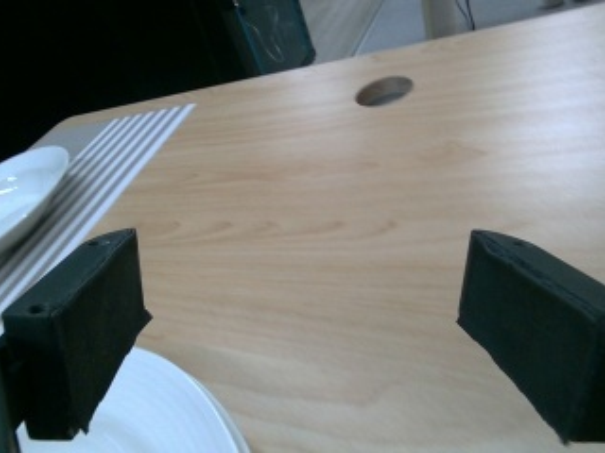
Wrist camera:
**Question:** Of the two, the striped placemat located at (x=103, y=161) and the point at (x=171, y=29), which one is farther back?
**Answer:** point at (x=171, y=29)

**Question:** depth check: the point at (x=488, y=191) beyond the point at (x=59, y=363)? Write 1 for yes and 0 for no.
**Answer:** 1

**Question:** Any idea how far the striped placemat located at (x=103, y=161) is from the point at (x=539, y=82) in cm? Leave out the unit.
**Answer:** 43.0

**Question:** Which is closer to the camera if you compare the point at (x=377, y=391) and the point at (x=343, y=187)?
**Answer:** point at (x=377, y=391)

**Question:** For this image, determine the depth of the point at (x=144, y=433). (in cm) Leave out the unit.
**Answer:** 14.5

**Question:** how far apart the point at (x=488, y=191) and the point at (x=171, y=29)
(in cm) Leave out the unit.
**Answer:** 139.4

